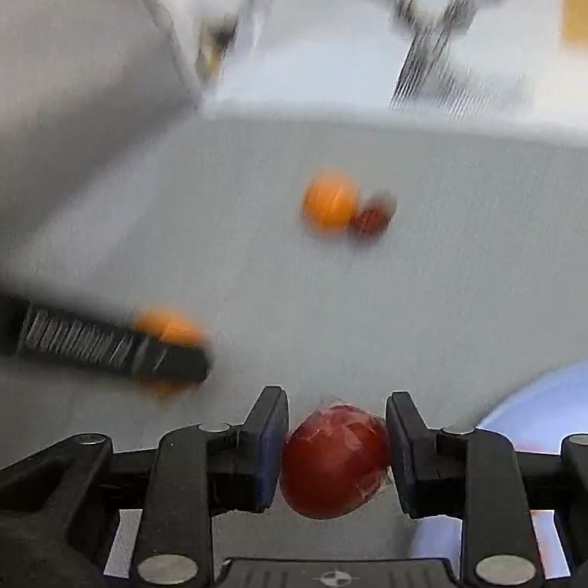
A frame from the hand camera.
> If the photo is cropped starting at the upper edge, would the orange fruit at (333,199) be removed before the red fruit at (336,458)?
yes
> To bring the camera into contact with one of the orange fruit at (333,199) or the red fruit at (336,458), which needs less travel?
the red fruit
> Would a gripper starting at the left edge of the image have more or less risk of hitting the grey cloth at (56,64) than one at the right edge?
more
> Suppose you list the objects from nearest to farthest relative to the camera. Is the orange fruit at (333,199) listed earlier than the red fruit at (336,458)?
no
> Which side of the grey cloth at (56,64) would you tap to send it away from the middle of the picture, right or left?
right
